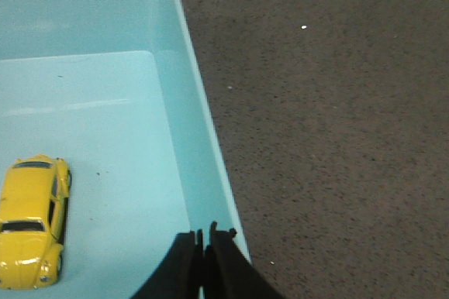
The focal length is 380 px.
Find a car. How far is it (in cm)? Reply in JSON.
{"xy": [25, 259], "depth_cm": 25.6}
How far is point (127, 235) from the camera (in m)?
0.300
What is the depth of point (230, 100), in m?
0.387
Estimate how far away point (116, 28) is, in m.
0.359
